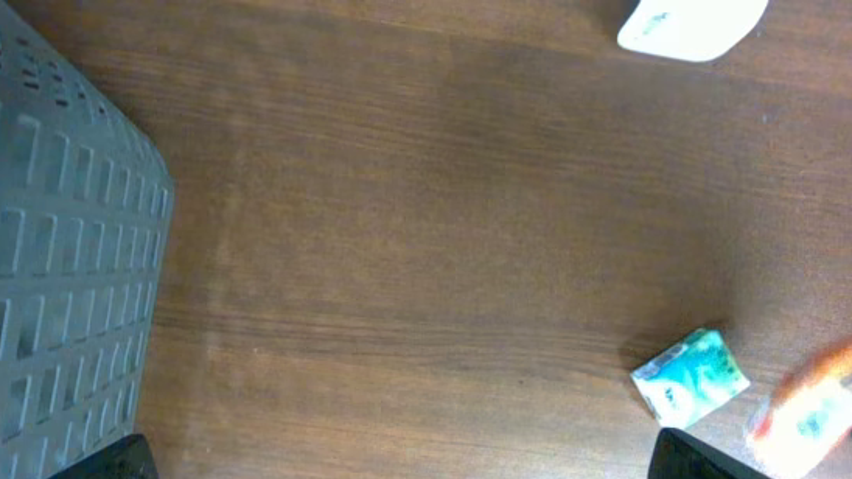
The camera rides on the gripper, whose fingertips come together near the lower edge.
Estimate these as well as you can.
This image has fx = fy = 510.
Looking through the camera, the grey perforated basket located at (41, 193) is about 21.3 centimetres away.
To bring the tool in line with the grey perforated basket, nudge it left.
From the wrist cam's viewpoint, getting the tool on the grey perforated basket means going up.
